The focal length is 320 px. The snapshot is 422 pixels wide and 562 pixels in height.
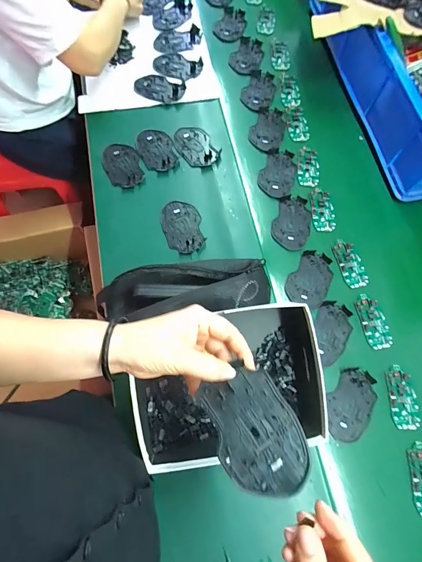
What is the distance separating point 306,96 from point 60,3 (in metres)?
0.517

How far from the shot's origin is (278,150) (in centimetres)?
68.7

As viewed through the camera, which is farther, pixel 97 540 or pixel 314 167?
pixel 314 167

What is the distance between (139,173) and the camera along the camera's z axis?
66.3 centimetres

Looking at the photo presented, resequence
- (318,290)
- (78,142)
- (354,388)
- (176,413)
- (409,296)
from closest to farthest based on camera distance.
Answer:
(176,413)
(354,388)
(318,290)
(409,296)
(78,142)

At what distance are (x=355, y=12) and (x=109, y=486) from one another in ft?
2.740

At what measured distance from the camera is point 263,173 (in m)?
0.670

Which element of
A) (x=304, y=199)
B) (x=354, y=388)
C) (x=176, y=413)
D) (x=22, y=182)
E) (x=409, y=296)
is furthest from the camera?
(x=22, y=182)

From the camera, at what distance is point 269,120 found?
71.7 cm

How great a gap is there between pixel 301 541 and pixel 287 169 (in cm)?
62.0

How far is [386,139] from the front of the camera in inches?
25.86

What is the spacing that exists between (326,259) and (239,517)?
451 mm

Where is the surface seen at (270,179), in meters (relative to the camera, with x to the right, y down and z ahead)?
(0.122, -0.210, 0.666)

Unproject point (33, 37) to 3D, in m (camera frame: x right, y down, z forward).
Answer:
(-0.327, -0.448, 0.593)

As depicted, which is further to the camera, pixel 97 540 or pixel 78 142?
pixel 78 142

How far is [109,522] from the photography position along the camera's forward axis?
24.6 centimetres

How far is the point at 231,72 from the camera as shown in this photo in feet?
2.488

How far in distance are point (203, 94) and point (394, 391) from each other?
71.1 cm

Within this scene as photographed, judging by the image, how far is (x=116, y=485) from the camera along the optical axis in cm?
28.3

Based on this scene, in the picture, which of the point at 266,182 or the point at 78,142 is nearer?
the point at 266,182

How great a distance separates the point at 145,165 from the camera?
0.670 m

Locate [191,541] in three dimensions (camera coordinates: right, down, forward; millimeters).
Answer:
(-29, 384, 474)

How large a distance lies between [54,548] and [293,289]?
0.493 metres
